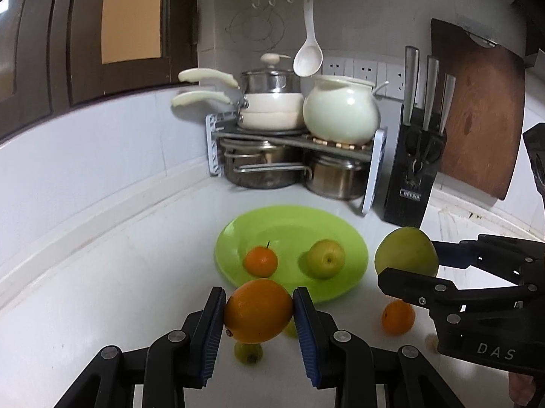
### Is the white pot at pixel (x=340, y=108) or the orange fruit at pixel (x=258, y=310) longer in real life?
The white pot.

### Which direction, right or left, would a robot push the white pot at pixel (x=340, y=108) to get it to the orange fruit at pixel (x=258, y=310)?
Left.

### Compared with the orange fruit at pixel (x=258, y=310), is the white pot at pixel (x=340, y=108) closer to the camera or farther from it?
Farther.

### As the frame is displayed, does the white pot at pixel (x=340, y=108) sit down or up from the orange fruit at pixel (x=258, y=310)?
Up.

